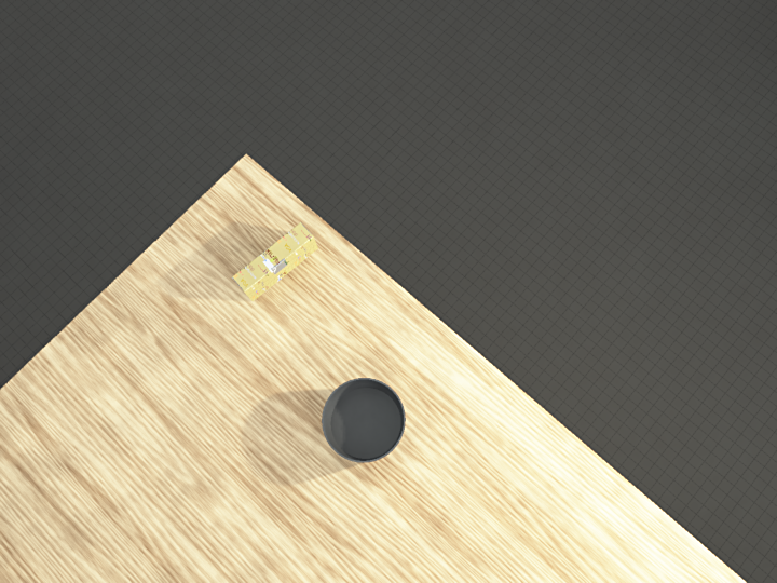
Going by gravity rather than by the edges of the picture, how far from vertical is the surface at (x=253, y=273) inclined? Approximately 90°
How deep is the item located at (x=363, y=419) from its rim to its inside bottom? Approximately 41 mm
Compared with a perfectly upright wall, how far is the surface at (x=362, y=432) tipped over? Approximately 90°
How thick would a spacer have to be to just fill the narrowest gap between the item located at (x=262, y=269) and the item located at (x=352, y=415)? Approximately 170 mm
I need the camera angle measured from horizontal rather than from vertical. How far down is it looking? Approximately 74°
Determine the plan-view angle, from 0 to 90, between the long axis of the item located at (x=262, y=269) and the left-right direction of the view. Approximately 41°
